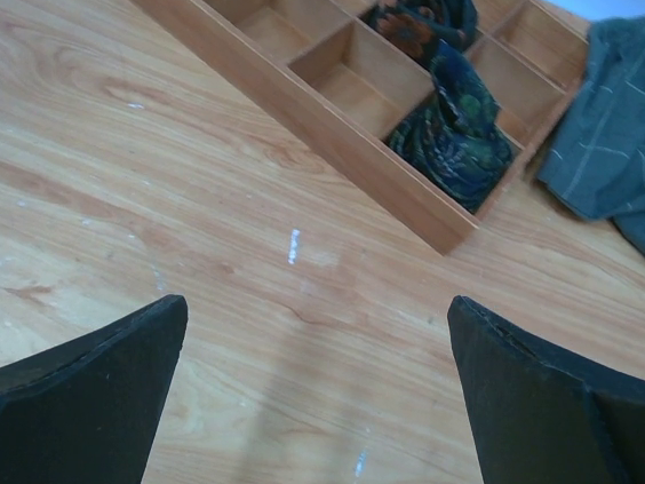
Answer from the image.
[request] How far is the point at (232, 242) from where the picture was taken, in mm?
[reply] 300 mm.
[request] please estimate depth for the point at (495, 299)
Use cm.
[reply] 32.4 cm.
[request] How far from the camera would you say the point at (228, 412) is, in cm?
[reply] 25.5 cm.
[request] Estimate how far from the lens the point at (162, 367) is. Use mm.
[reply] 133 mm.
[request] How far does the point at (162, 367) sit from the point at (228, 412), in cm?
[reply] 13.6 cm.
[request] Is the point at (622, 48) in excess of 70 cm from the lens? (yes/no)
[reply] No.
